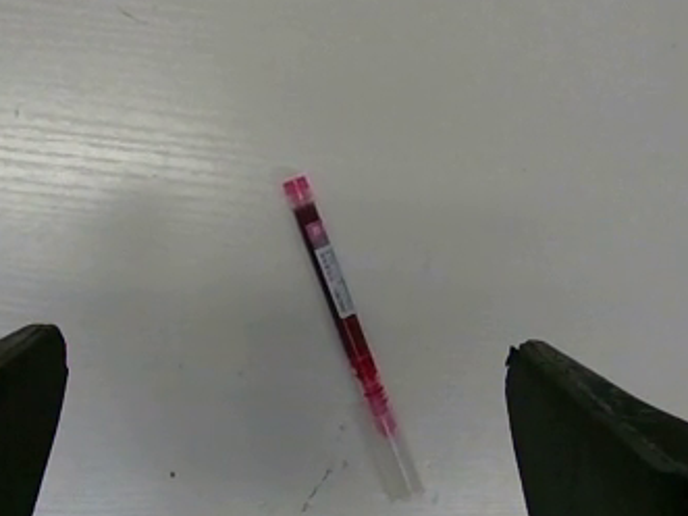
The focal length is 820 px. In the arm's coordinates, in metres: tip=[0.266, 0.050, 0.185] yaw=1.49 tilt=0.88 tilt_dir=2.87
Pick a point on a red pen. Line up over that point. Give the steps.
Red pen: pixel (389, 454)
Where the gripper would land: (202, 290)
Offset right in the picture: about 0.078 m
Offset up in the picture: about -0.070 m
Picture right, in the arm's axes = (cos(yaw), sin(yaw)) = (cos(1.49), sin(1.49)) = (0.081, 0.997)
Picture up, in the arm's axes = (-sin(yaw), cos(yaw)) = (-0.997, 0.081)
Move = offset right * picture right + offset up * picture up = 0.078 * (0.081, 0.997) + (-0.070) * (-0.997, 0.081) = (0.076, 0.072) m
New position = tip + move = (0.266, 0.050) + (0.076, 0.072) = (0.342, 0.122) m
Distance to move = sqrt(0.076^2 + 0.072^2) = 0.105 m
Lined up to begin with (within 0.02 m)? 0.105 >= 0.02, so no
